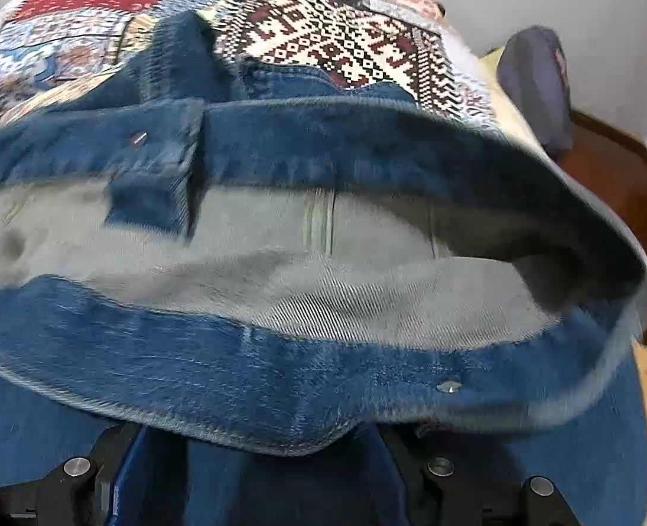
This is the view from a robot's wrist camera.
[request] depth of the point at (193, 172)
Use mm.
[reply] Roughly 152 mm from the viewpoint.
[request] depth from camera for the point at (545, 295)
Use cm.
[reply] 14.2 cm from the camera.
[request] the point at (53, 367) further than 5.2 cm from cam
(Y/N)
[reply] Y.
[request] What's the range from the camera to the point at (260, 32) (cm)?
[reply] Its depth is about 30.0 cm.
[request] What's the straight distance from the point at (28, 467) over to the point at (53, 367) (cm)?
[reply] They're about 4.3 cm apart.
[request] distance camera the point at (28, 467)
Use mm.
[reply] About 81 mm.
